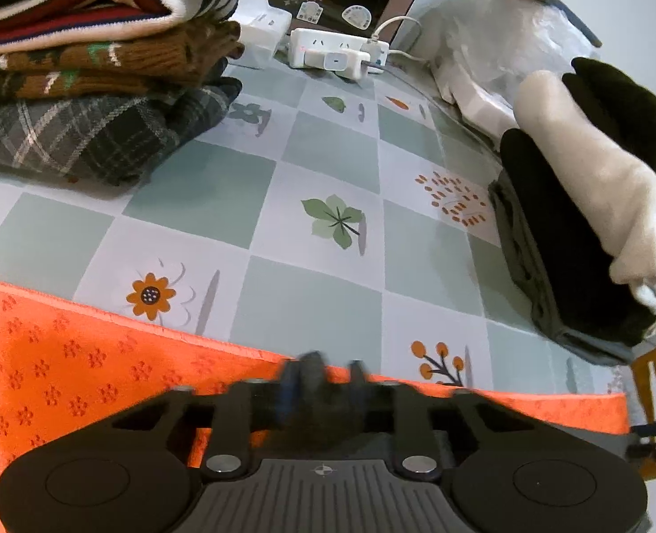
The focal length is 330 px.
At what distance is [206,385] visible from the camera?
0.523ft

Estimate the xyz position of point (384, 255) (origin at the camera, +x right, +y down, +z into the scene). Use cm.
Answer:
(4.5, -0.9, 26.1)

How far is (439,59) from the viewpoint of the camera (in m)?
0.592

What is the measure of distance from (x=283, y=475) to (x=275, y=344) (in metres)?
0.135

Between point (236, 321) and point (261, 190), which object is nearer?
point (236, 321)

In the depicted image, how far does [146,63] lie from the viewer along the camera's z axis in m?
0.142

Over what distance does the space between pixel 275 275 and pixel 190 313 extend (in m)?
0.061

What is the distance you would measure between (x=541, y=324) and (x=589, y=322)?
54 millimetres

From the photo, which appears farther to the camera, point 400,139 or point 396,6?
point 396,6

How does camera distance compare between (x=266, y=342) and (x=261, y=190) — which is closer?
(x=266, y=342)

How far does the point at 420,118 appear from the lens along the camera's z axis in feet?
1.479

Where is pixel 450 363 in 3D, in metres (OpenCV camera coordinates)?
(0.089, 0.069, 0.225)

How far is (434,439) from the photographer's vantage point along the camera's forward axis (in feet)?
0.219

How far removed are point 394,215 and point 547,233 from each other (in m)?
0.170

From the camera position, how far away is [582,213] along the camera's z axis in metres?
0.225

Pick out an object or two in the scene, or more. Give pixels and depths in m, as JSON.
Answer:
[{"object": "orange mat", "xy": [74, 369], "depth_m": 0.134}, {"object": "white power strip", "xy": [336, 46], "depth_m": 0.403}, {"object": "desk", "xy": [309, 289], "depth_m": 0.219}]

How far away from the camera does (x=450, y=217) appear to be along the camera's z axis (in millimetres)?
327

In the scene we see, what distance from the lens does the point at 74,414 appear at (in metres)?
0.122
